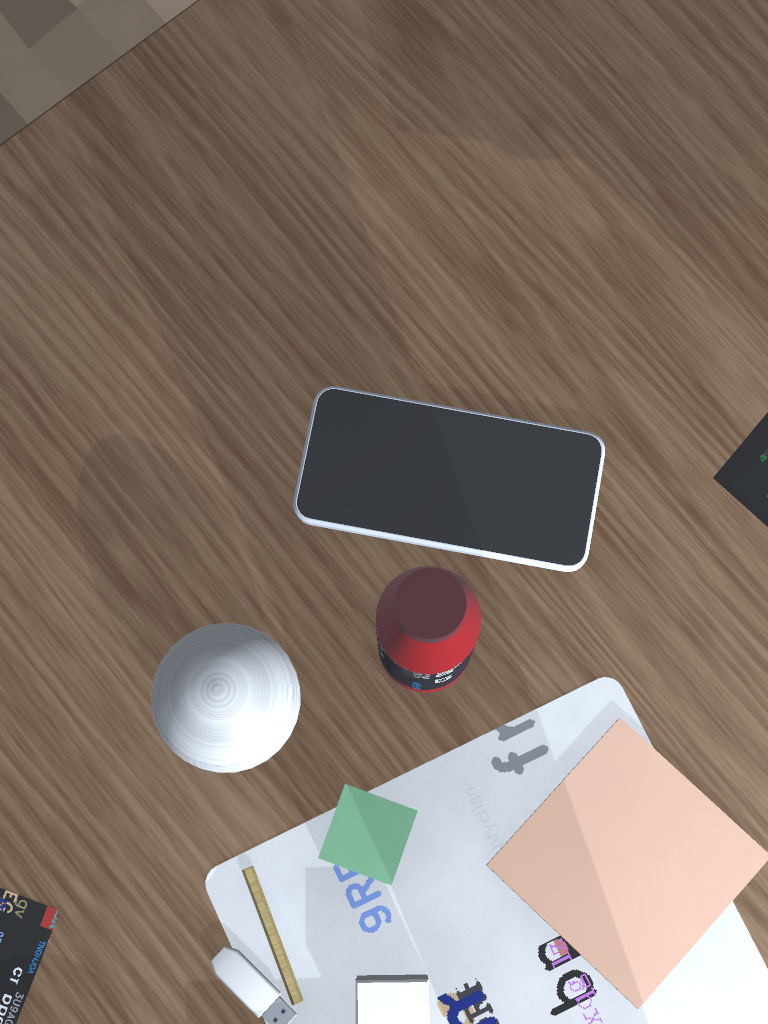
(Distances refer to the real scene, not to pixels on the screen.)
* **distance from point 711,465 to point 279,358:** 23.0 cm
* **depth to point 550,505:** 79.6 cm
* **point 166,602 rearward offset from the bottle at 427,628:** 14.1 cm
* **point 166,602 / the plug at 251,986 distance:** 19.1 cm
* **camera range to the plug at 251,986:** 74.6 cm
